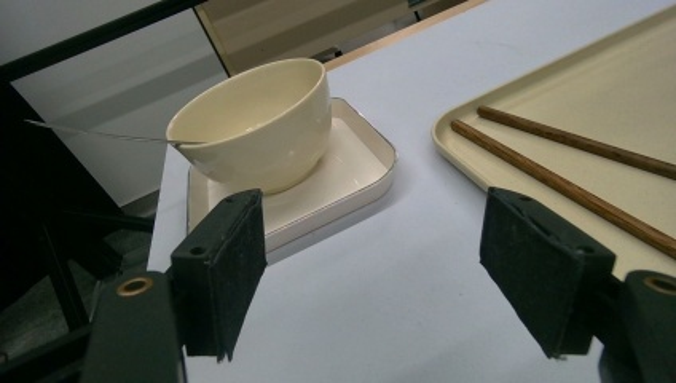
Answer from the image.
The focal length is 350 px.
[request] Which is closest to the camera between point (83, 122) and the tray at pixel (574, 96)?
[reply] The nearer one is the tray at pixel (574, 96).
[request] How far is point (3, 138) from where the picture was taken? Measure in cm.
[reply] The depth is 98.5 cm.
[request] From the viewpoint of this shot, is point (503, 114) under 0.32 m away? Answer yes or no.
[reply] yes
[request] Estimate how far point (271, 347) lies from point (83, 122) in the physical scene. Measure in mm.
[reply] About 1429 mm, straight-line.
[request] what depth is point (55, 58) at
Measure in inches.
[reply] About 34.9 in.
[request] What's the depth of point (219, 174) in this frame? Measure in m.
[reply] 0.227 m, roughly.
